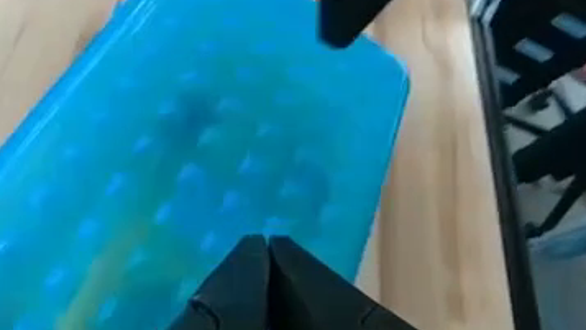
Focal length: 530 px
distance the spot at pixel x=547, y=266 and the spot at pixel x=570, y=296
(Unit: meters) 0.093m
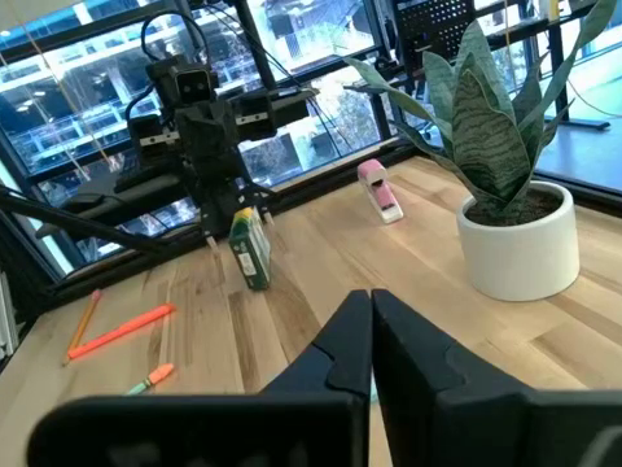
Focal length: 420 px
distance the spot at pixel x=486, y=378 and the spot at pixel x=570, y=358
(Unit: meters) 0.284m
